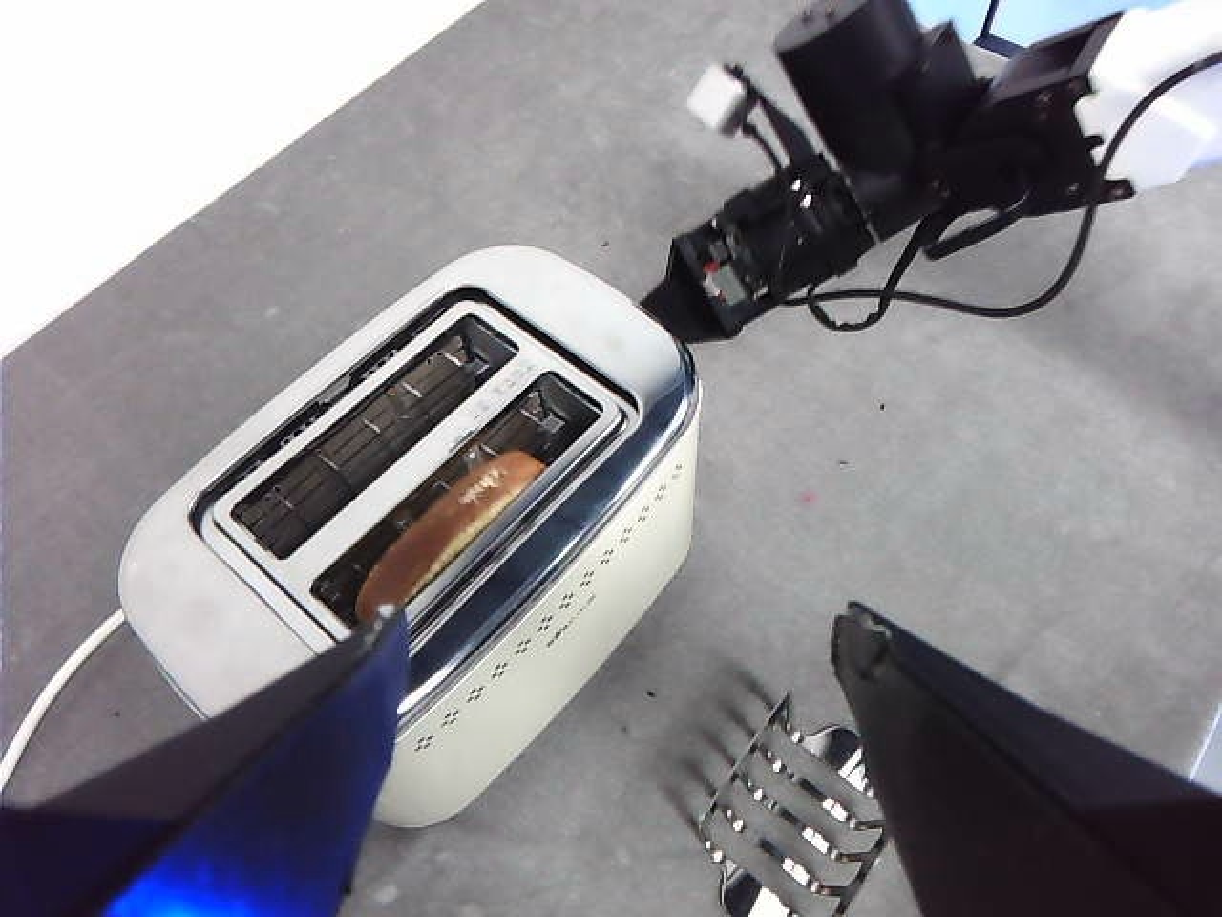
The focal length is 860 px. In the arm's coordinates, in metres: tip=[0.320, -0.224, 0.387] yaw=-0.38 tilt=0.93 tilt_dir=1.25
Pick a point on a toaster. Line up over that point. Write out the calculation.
Toaster: at (510, 352)
Spot straight below the gripper: (686, 908)
Error right in the image ~ -0.070 m
Error up in the image ~ 0.215 m
Image right, in the arm's axes = (cos(yaw), sin(yaw)) = (cos(-0.38), sin(-0.38)) = (0.929, -0.371)
Image up, in the arm's axes = (-sin(yaw), cos(yaw)) = (0.371, 0.929)
Move = error right * image right + error up * image up = -0.070 * (0.929, -0.371) + 0.215 * (0.371, 0.929) = (0.015, 0.226) m
Target = tip + move = (0.320, -0.224) + (0.015, 0.226) = (0.335, 0.002) m
Length of the move = sqrt(0.015**2 + 0.226**2) = 0.226 m
Lined up before moving (within 0.02 m)? 0.226 >= 0.02, so no
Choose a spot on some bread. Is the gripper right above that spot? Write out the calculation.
Bread: at (464, 511)
Spot straight below the gripper: (686, 908)
Error right in the image ~ -0.083 m
Error up in the image ~ 0.130 m
Image right, in the arm's axes = (cos(yaw), sin(yaw)) = (cos(-0.38), sin(-0.38)) = (0.929, -0.371)
Image up, in the arm's axes = (-sin(yaw), cos(yaw)) = (0.371, 0.929)
Move = error right * image right + error up * image up = -0.083 * (0.929, -0.371) + 0.130 * (0.371, 0.929) = (-0.029, 0.152) m
Target = tip + move = (0.320, -0.224) + (-0.029, 0.152) = (0.291, -0.072) m
Length of the move = sqrt((-0.029)**2 + 0.152**2) = 0.155 m
Lined up (within 0.02 m)? 0.155 >= 0.02, so no
